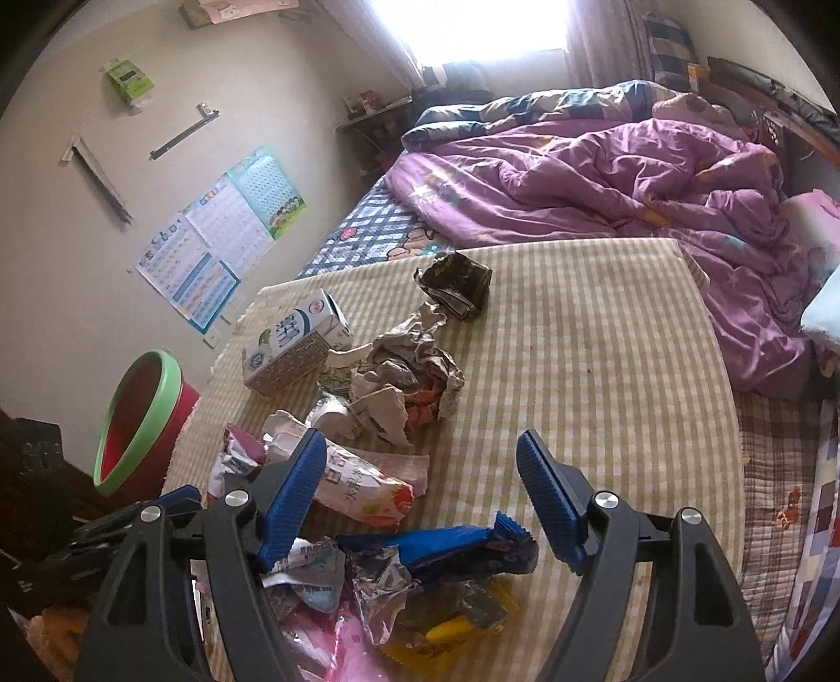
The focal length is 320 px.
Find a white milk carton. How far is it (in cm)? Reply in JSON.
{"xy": [290, 349], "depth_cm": 27.1}
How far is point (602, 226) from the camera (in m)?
0.697
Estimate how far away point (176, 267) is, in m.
1.268
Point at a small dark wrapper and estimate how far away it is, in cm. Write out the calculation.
Pixel: (453, 280)
Edges: (433, 262), (486, 302)
Size in the image = sqrt((486 - 433)**2 + (302 - 262)**2) = 66 px
Actual size ~ 5.5 cm
Depth = focal length * actual size / size in the image = 320 * 5.5 / 66 = 26.7 cm
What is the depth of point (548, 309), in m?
0.239
